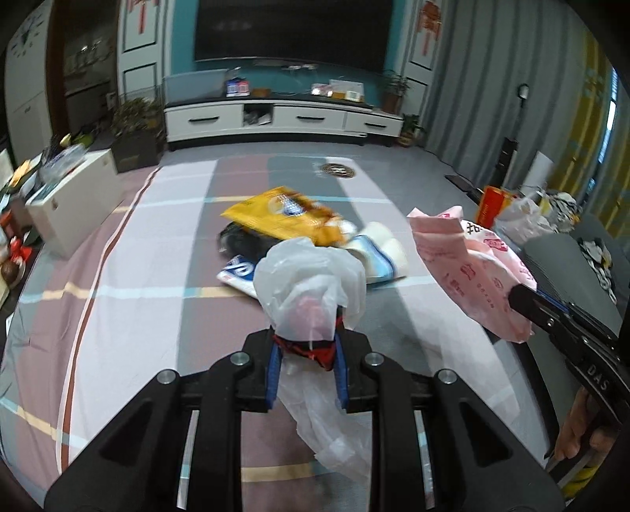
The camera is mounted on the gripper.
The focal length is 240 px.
Question: does the point at [497, 263] sit further than 0.75 feet away from the lens
(yes/no)
Answer: No.

Question: how far apart the point at [424, 189] and the point at [497, 263]
Answer: 5.6 feet.

Question: the depth at the point at [497, 146]?
Answer: 4.9 feet.

Question: Work out how far the point at [273, 421] is from the camera's viewpoint.
Answer: 0.6 feet.

Question: Which one is deeper in the image, the point at [280, 331] or the point at [130, 162]?
Answer: The point at [130, 162].

Question: How far does the point at [424, 189] lie from the point of view of this shot?
Answer: 5.1 feet.

Question: Less than 8 feet between the lens and the point at [357, 121]? (yes/no)
Answer: Yes.

Question: how far away is the point at [273, 421] from the point at [497, 146]
Answer: 8.0 feet.

